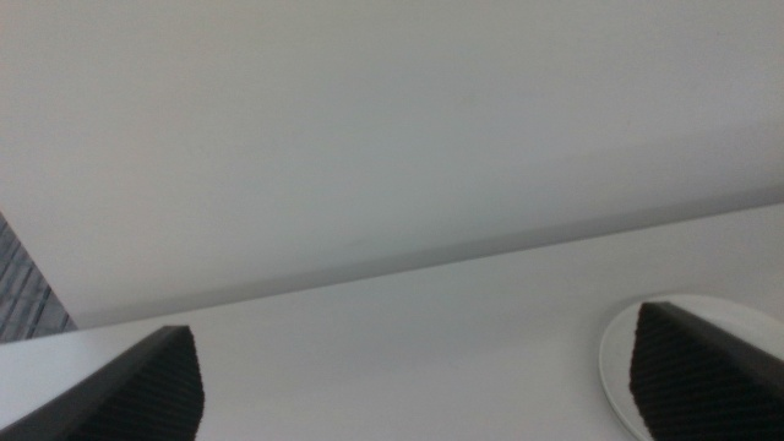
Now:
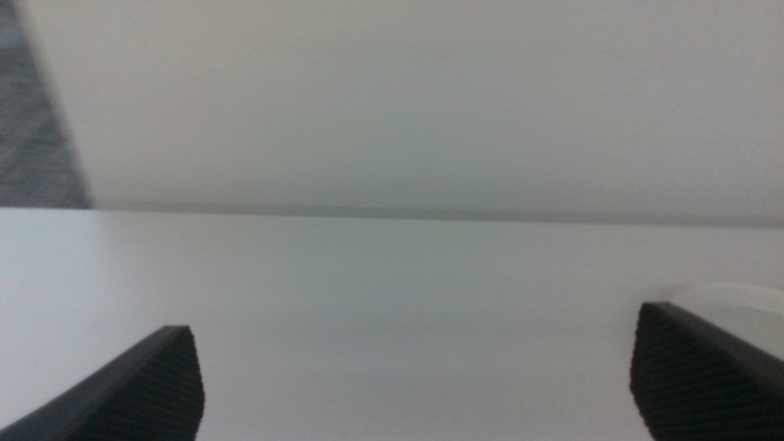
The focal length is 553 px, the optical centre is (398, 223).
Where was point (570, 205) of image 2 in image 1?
[508, 225]
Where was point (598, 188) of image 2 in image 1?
[530, 205]
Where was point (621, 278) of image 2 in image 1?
[561, 300]
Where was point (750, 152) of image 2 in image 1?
[661, 146]
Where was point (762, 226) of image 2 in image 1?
[687, 203]
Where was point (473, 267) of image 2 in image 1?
[427, 319]
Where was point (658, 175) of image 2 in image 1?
[582, 184]
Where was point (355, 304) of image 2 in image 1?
[325, 386]
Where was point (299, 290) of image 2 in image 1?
[271, 383]
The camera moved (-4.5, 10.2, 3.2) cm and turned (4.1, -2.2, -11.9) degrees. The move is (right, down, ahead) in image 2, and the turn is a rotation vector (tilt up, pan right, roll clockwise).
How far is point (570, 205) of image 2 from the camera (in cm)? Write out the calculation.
Match in image 1: (508, 225)
Lens distortion: small
Corrected for the turn = (508, 225) rotated by (-4.1, 2.2, 11.9) degrees = (524, 290)
Shift in y = 290 - 205 = 85 px
Pixels from centre = 290 - 223 = 67 px
Depth = (focal length × move down - pixels from centre × move ahead) / shift = (553 × 10.2 - 67 × 3.2) / 85 = (5640.6 - 214.4) / 85 = 5426.2 / 85 = 63.8 cm
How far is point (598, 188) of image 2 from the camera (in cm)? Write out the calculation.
Match in image 1: (530, 205)
Lens distortion: small
Corrected for the turn = (530, 205) rotated by (-4.1, 2.2, 11.9) degrees = (550, 274)
Shift in y = 274 - 188 = 86 px
Pixels from centre = 274 - 223 = 51 px
Depth = (focal length × move down - pixels from centre × move ahead) / shift = (553 × 10.2 - 51 × 3.2) / 86 = (5640.6 - 163.2) / 86 = 5477.4 / 86 = 63.7 cm
